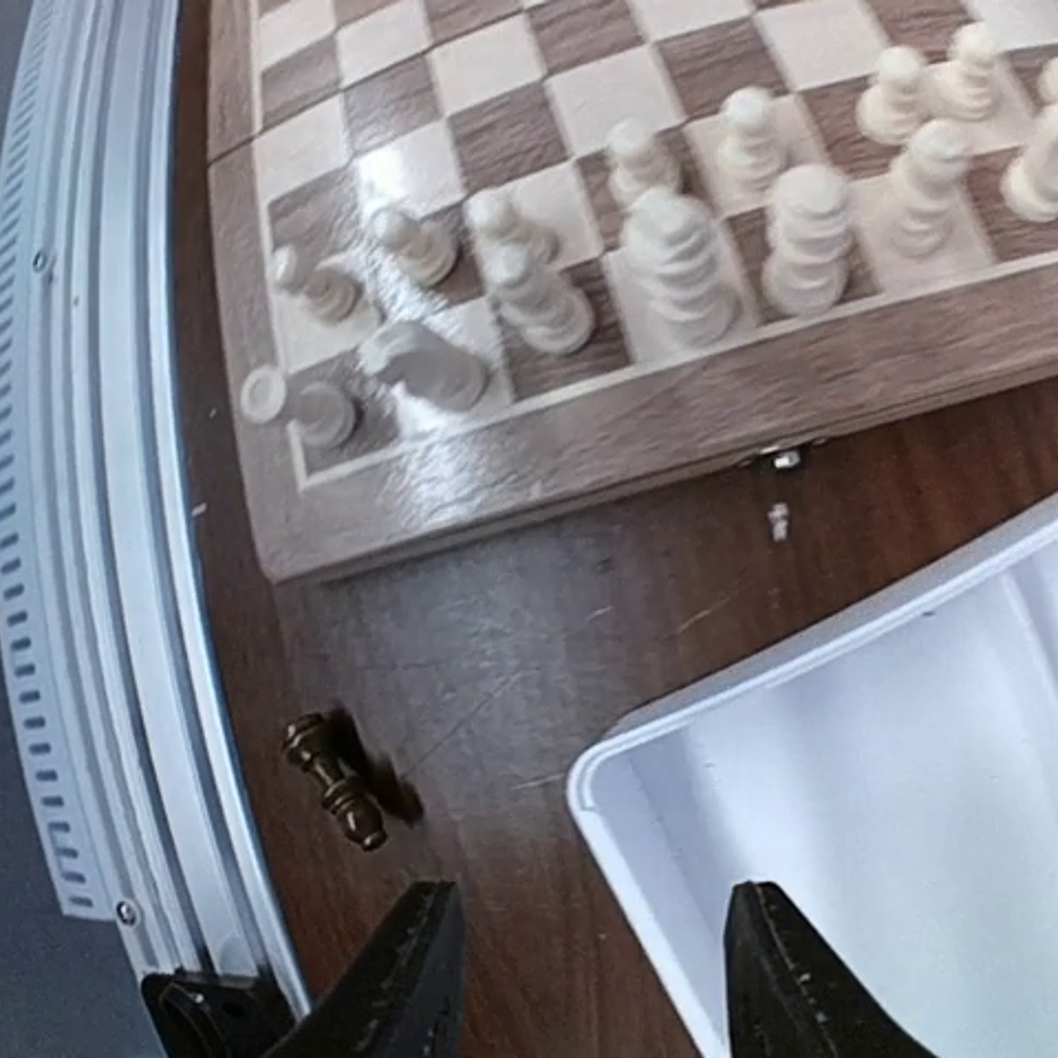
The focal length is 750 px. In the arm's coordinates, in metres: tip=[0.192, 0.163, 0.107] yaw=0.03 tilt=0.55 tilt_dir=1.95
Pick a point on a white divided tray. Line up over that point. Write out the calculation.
White divided tray: pixel (1003, 772)
Where the gripper would land: (671, 768)
Gap right in the image ≈ 0.088 m
Gap up in the image ≈ -0.005 m
Image right, in the arm's axes = (cos(yaw), sin(yaw)) = (cos(0.03), sin(0.03)) = (1.000, 0.030)
Image up, in the arm's axes = (-sin(yaw), cos(yaw)) = (-0.030, 1.000)
Move = gap right × image right + gap up × image up = 0.088 × (1.000, 0.030) + (-0.005) × (-0.030, 1.000) = (0.088, -0.002) m
Goal = tip + move = (0.192, 0.163) + (0.088, -0.002) = (0.280, 0.161) m
Distance to move = √(0.088² + (-0.002)²) = 0.088 m
Lined up before moving (within 0.02 m)? 0.088 ≥ 0.02, so no
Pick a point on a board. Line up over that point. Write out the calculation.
Board: pixel (353, 109)
Where the gripper would land: (671, 768)
Gap right in the image ≈ -0.084 m
Gap up in the image ≈ 0.192 m
Image right, in the arm's axes = (cos(yaw), sin(yaw)) = (cos(0.03), sin(0.03)) = (1.000, 0.030)
Image up, in the arm's axes = (-sin(yaw), cos(yaw)) = (-0.030, 1.000)
Move = gap right × image right + gap up × image up = -0.084 × (1.000, 0.030) + 0.192 × (-0.030, 1.000) = (-0.090, 0.189) m
Goal = tip + move = (0.192, 0.163) + (-0.090, 0.189) = (0.102, 0.352) m
Distance to move = √((-0.090)² + 0.189²) = 0.209 m
Lined up before moving (within 0.02 m)? 0.209 ≥ 0.02, so no
